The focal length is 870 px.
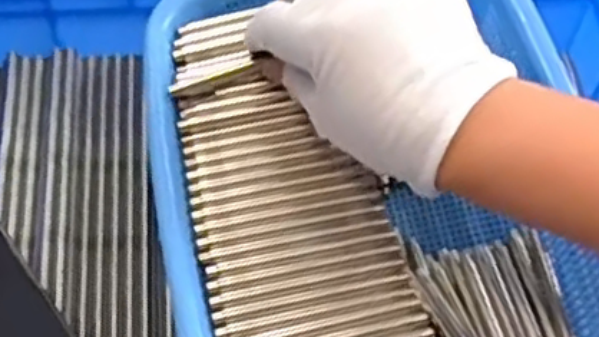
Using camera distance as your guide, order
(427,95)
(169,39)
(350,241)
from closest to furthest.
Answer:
1. (427,95)
2. (350,241)
3. (169,39)

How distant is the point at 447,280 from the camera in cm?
44.4

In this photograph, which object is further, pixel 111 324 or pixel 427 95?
pixel 111 324

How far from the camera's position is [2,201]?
18.65 inches

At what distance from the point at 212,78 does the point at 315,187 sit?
0.08 metres

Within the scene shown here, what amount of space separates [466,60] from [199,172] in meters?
0.14

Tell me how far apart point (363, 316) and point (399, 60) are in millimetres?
115

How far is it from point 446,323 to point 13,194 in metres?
0.24

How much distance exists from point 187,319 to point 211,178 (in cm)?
8.5

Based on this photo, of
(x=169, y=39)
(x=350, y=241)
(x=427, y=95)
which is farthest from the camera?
(x=169, y=39)

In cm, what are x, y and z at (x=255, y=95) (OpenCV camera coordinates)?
(-2.3, -3.8, 46.2)

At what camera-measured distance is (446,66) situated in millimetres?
387

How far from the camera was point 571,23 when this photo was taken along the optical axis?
55.1cm

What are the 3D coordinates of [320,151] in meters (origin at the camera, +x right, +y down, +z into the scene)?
(0.010, -0.009, 0.444)

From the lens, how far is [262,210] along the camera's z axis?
423 mm

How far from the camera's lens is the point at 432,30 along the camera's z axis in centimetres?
39.9

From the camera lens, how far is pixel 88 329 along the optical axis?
17.21 inches

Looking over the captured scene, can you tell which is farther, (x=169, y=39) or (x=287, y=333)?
(x=169, y=39)

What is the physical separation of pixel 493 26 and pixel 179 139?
186 mm

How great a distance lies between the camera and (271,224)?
0.42 metres

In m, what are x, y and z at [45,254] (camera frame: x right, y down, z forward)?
(-0.134, 0.045, 0.454)

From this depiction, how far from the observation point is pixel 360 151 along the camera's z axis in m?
0.41
